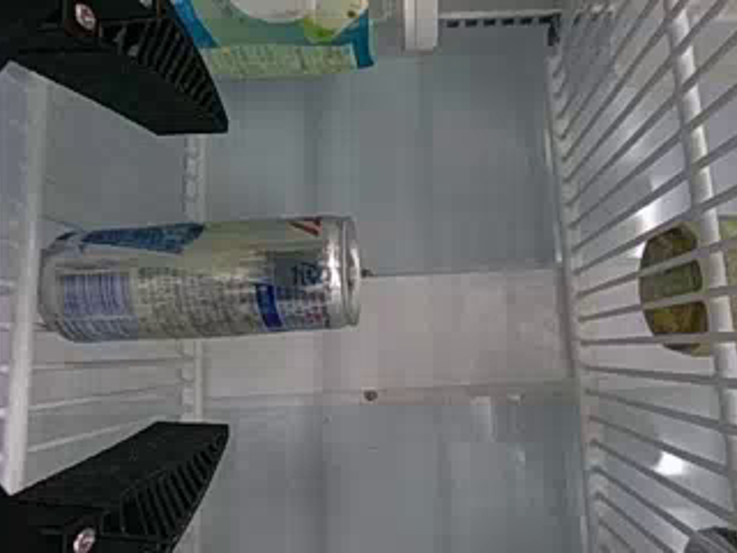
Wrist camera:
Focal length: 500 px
Along the camera's depth axis, how much farther is the spot at (194, 238) than the spot at (143, 514)?
Options: 9.7 cm | 5.5 cm
9.7 cm
What depth would a depth sensor at the camera report for the spot at (111, 376)?
Options: 68.9 cm | 46.2 cm | 102.9 cm | 30.9 cm
30.9 cm
How far away does the spot at (365, 452) sit from the point where this was shot?
Options: 36.5 cm | 67.6 cm
36.5 cm
Which lies at the greater depth: the spot at (473, 337) or the spot at (118, 49)?
Options: the spot at (118, 49) | the spot at (473, 337)
the spot at (473, 337)
distance from camera to the spot at (717, 266)?
Options: 18.2 cm | 38.5 cm
18.2 cm
